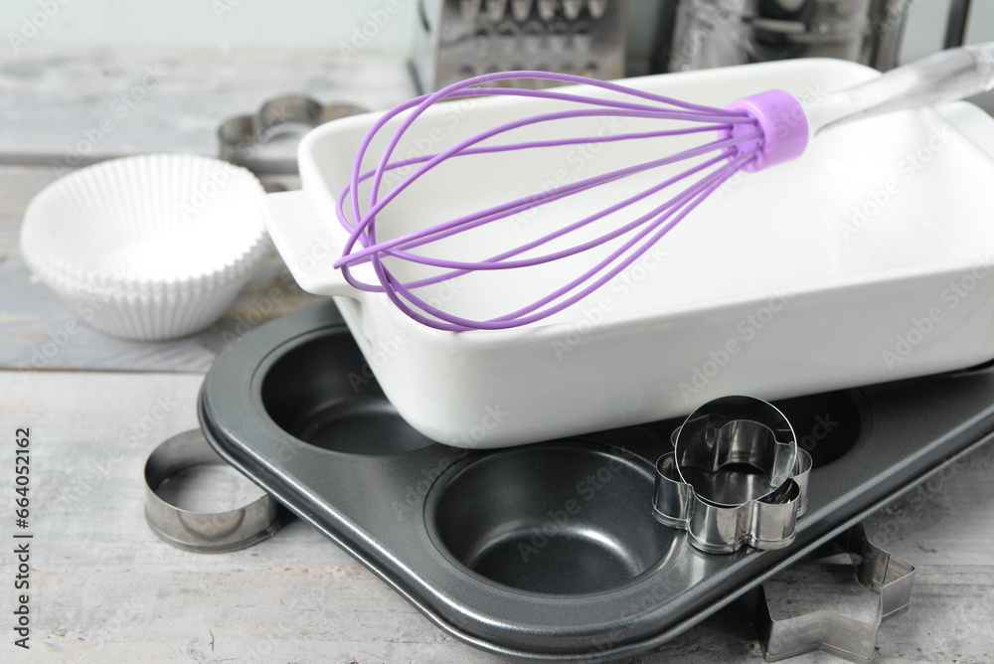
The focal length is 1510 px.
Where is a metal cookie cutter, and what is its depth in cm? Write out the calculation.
Pixel: (734, 476)
Opposite edges: (696, 546), (771, 405)
Apparent span = sqrt((771 - 696)^2 + (546 - 405)^2) = 160 px
Actual span: about 4.2 cm
Depth = focal length * actual span / apparent span = 1510 * 4.2 / 160 = 39.6 cm
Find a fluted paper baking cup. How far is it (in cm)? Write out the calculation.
Pixel: (148, 242)
Opposite edges: (23, 249), (263, 234)
Apparent span = sqrt((263 - 23)^2 + (249 - 234)^2) = 240 px
Actual span: about 8.1 cm
Depth = focal length * actual span / apparent span = 1510 * 8.1 / 240 = 51.0 cm
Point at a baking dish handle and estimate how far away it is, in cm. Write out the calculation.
Pixel: (305, 244)
Opposite edges: (273, 194), (340, 296)
Apparent span = sqrt((340 - 273)^2 + (296 - 194)^2) = 122 px
Actual span: about 3.3 cm
Depth = focal length * actual span / apparent span = 1510 * 3.3 / 122 = 40.8 cm
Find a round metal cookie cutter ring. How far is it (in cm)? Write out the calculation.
Pixel: (203, 522)
Opposite edges: (145, 462), (257, 542)
Apparent span = sqrt((257 - 145)^2 + (542 - 462)^2) = 138 px
Actual span: about 3.8 cm
Depth = focal length * actual span / apparent span = 1510 * 3.8 / 138 = 41.6 cm
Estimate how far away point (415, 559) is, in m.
0.381
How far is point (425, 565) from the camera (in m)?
0.380
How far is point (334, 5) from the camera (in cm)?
68.4
